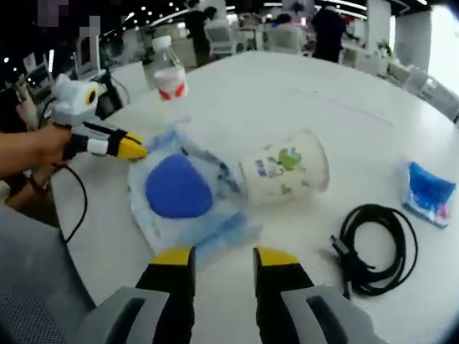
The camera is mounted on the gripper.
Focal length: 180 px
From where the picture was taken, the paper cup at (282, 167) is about 5.9 inches away.
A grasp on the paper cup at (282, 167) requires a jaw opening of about 2.2 inches.
